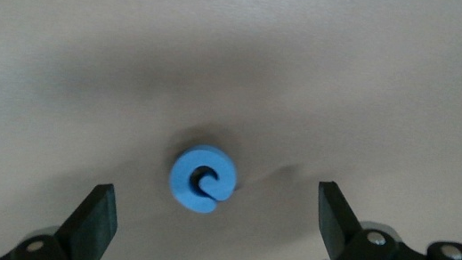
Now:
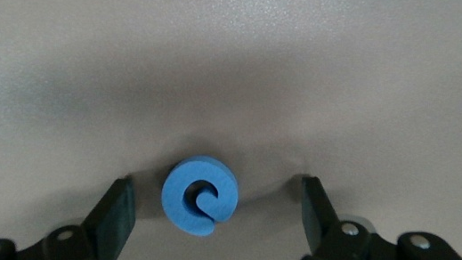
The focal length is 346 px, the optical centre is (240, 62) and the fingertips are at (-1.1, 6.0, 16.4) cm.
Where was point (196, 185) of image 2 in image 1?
[199, 170]
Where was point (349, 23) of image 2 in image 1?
[345, 7]
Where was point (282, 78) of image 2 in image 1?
[280, 64]
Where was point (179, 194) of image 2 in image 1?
[184, 178]
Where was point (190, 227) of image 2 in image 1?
[194, 205]
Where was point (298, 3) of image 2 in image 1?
out of view
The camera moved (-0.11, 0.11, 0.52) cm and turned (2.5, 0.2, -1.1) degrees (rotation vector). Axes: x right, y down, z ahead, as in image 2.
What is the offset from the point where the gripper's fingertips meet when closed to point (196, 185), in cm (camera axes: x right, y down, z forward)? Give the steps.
In image 1: (199, 170)
Lens distortion: small
Corrected for the turn = (199, 170) rotated by (-2.5, -0.2, 1.1) degrees = (195, 186)
Parallax in x = 195 - 196 = -1 px, too small to triangulate
Depth by eye ~ 15.0 cm
Right of the camera = (x - centre x) * depth / focal length = (196 - 240) * 15.0 / 346 = -1.9 cm
Down from the camera = (y - centre y) * depth / focal length = (185 - 62) * 15.0 / 346 = 5.3 cm
From the fingertips = (right, down, depth) - fingertips = (-1.9, 5.3, 15.0) - (-1.1, 6.0, 16.4) = (-0.8, -0.7, -1.4) cm
Would the fingertips close on that exact spot? yes
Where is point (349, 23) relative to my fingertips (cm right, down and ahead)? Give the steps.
In image 1: (345, 7)
Lens distortion: small
Corrected for the turn = (345, 7) rotated by (-2.5, -0.2, 1.1) degrees = (344, 24)
Parallax in x = 344 - 349 = -5 px, too small to triangulate
Depth by eye ~ 14.7 cm
Right of the camera = (x - centre x) * depth / focal length = (349 - 240) * 14.7 / 346 = 4.6 cm
Down from the camera = (y - centre y) * depth / focal length = (23 - 62) * 14.7 / 346 = -1.7 cm
From the fingertips = (right, down, depth) - fingertips = (4.6, -1.7, 14.7) - (-1.1, 6.0, 16.4) = (5.7, -7.7, -1.7) cm
Would the fingertips close on that exact spot? no
